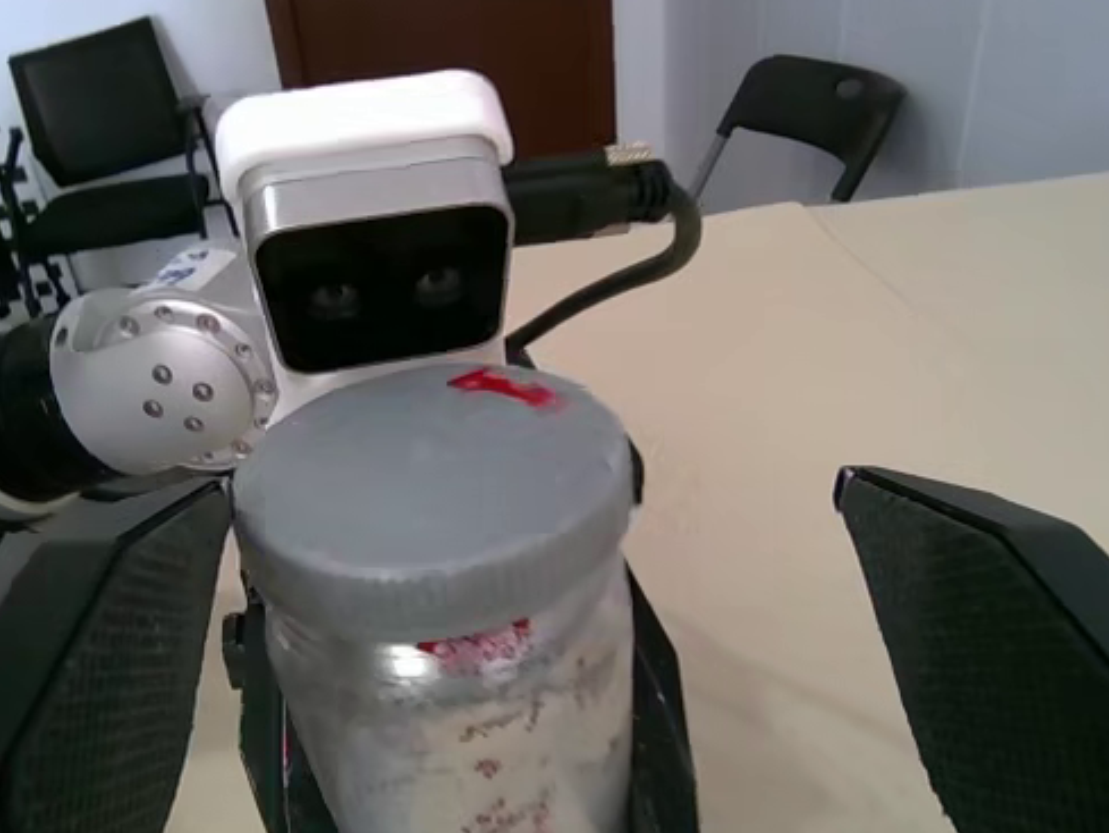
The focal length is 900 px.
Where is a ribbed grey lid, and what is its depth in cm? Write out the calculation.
Position in the image: (429, 502)
Edge pixels: (239, 526), (629, 477)
Apparent span = √((629 - 239)² + (526 - 477)²) = 393 px
Actual span ≈ 4.3 cm
Distance = focal length · actual span / apparent span = 900 · 4.3 / 393 = 9.8 cm
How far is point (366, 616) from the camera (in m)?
0.088
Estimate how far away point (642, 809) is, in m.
0.121
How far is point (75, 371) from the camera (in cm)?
24.7
